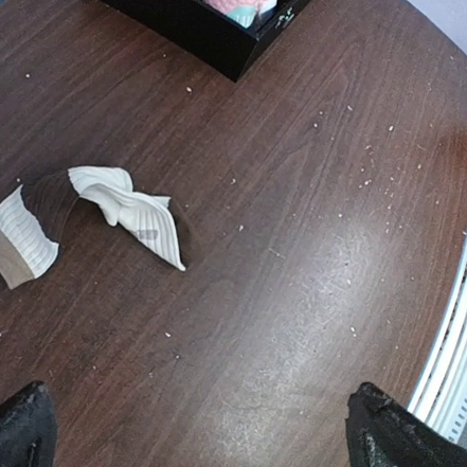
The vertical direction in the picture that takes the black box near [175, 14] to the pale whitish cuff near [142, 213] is down.
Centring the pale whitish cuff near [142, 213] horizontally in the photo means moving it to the right.
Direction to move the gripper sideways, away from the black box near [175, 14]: right.
